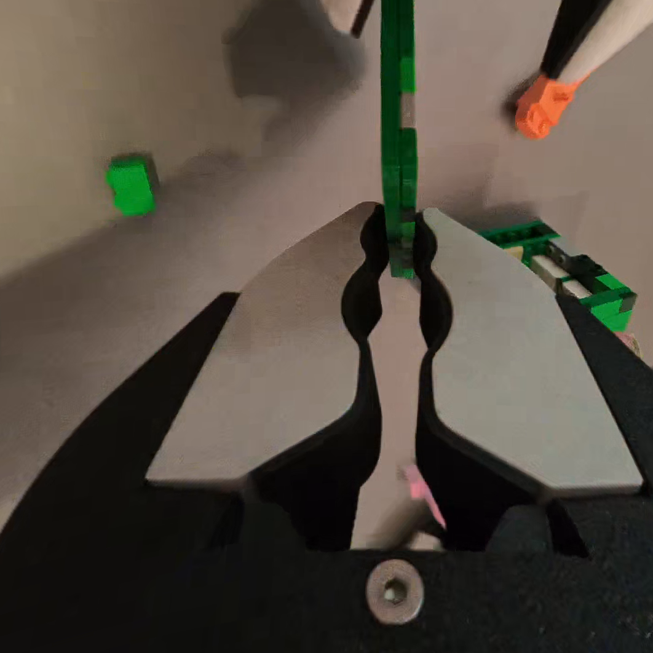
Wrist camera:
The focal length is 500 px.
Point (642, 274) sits 28.2 cm from the camera.
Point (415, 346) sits 26.2 cm from the camera.
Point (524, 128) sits 18.1 cm from the camera.
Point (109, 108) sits 15.2 cm from the camera.
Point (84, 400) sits 22.4 cm from the camera.
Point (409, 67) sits 8.3 cm from the camera.
